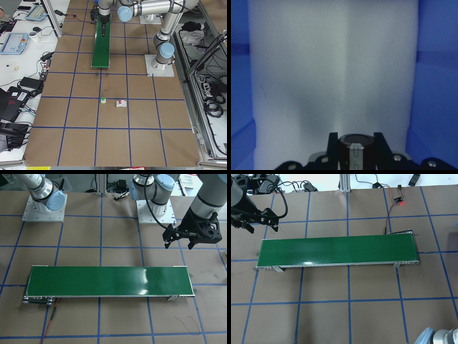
Question: How far am I from the capacitor at pixel column 356, row 150, measured at the fingertips, in cm? Answer in JSON.
Answer: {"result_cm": 3.7}

